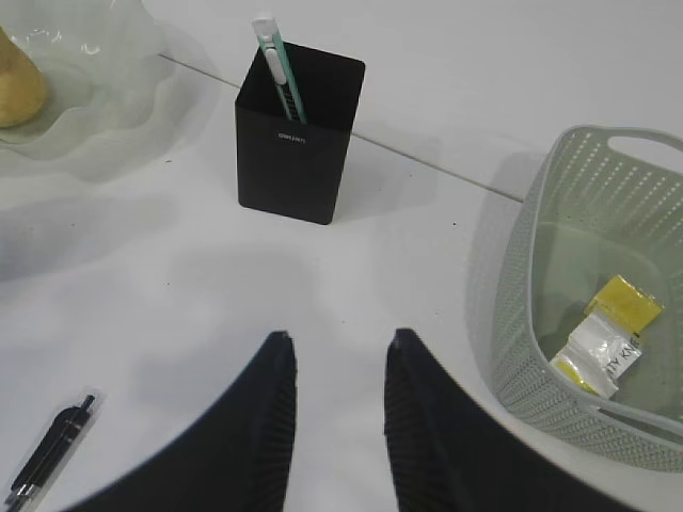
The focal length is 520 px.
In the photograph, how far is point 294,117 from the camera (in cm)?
40.7

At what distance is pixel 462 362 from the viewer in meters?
0.357

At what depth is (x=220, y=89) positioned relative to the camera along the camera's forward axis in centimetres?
48.0

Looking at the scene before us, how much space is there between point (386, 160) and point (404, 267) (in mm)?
108

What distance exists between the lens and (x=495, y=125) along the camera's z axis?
0.499 m

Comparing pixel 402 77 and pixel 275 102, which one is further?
pixel 402 77

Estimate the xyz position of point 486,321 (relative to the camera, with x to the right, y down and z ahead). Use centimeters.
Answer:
(10.3, 6.2, 37.7)

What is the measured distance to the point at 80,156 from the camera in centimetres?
41.5

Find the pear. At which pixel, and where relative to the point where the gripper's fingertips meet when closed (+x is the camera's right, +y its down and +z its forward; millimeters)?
(16, 90), offset (-242, -134, 272)

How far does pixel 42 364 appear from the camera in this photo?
12.59 inches

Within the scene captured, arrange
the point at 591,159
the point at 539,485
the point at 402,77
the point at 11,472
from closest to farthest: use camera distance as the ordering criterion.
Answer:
the point at 539,485 → the point at 11,472 → the point at 591,159 → the point at 402,77

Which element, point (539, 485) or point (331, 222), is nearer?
point (539, 485)

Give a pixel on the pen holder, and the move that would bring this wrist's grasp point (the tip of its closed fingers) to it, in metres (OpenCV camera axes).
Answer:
(297,139), offset (-0.028, -0.087, 0.215)

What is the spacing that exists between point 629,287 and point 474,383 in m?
0.137

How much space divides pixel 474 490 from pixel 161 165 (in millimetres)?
402

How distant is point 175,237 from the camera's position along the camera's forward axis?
384mm

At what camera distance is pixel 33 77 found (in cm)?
40.6

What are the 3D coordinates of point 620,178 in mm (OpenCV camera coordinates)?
(208, -43, 395)

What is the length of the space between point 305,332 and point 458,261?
0.435 feet

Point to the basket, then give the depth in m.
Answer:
(566, 288), 0.398 m
